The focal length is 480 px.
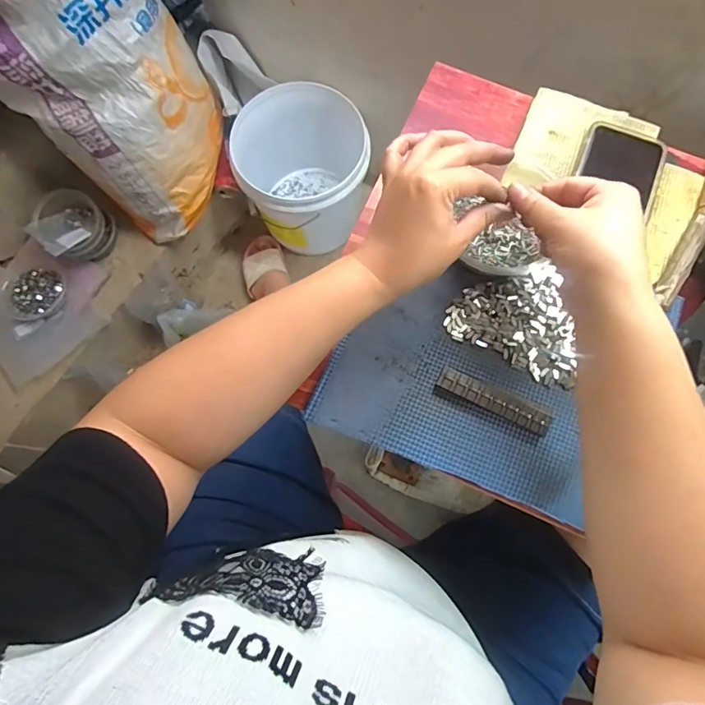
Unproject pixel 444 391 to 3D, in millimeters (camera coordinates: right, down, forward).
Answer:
(80, 34, 417)

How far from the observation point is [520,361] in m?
0.423

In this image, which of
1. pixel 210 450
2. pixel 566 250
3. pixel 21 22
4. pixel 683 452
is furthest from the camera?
pixel 21 22

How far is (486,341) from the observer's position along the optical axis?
42.9 centimetres

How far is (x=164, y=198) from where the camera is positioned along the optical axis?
2.996ft

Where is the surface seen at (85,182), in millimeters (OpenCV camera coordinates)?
(-556, -353, 1000)

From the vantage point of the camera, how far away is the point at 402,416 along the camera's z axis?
1.351ft

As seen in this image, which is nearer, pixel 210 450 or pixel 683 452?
pixel 683 452

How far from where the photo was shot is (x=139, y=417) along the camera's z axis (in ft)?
1.035

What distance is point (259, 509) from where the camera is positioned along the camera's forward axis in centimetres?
58.7

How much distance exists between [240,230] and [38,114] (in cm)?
50.6

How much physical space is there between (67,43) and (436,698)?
2.946 ft

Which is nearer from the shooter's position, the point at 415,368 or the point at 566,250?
the point at 566,250

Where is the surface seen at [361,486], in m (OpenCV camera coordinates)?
(0.022, 0.318, 1.144)

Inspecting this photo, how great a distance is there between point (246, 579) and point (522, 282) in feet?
1.101

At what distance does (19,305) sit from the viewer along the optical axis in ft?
3.133

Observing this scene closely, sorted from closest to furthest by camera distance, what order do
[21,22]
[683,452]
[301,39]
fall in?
[683,452]
[21,22]
[301,39]

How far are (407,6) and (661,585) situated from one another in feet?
2.645

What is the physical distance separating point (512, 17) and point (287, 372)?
23.73 inches

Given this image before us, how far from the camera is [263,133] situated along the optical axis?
97.9 centimetres

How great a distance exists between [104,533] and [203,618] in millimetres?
79

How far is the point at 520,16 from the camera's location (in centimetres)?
63.5

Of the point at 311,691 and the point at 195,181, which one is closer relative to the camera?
the point at 311,691
